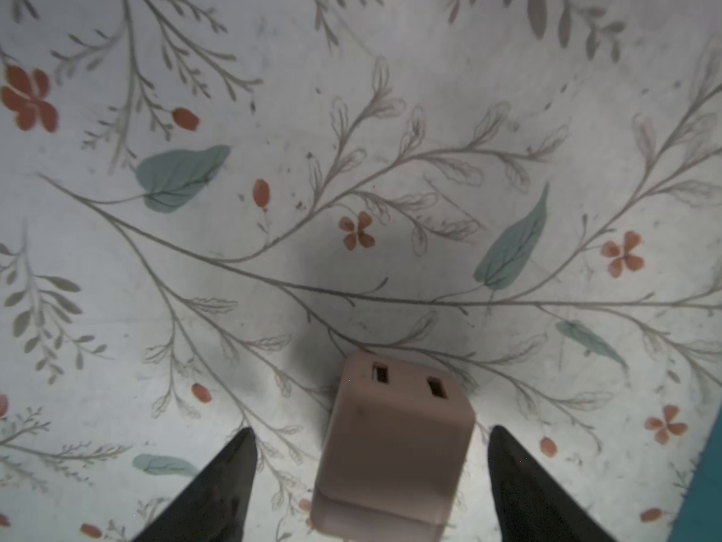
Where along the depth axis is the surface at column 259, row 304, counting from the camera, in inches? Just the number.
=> 4.2
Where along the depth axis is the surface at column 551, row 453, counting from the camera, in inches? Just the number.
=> 4.3
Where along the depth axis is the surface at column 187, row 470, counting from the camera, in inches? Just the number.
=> 4.7
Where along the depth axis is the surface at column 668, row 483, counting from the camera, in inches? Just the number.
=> 4.3
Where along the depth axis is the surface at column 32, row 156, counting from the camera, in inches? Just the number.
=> 4.0
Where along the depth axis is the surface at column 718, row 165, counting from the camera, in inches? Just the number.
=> 3.5
